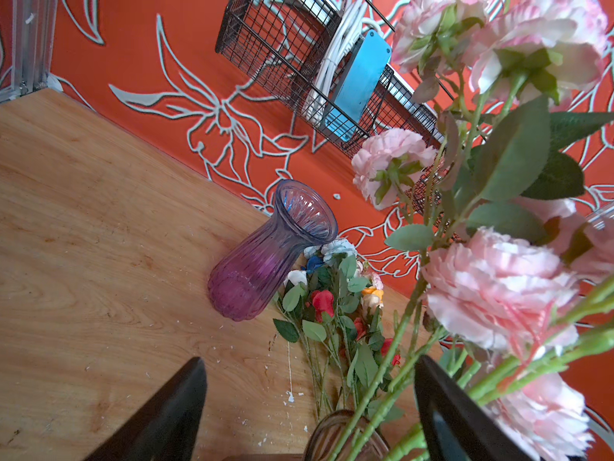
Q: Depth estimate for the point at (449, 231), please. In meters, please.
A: The range from the camera to the point at (449, 231) is 0.167 meters.
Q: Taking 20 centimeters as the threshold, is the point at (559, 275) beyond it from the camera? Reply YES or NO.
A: NO.
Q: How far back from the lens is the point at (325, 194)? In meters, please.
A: The estimated depth of the point at (325, 194) from the camera is 0.648 meters.
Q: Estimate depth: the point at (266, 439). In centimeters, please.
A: From where the picture was taken, the point at (266, 439) is about 36.0 centimeters away.
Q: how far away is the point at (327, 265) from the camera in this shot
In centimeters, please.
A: The point at (327, 265) sits 57.1 centimeters from the camera.
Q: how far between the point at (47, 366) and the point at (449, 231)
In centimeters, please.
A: The segment joining the point at (47, 366) and the point at (449, 231) has a length of 39.7 centimeters.
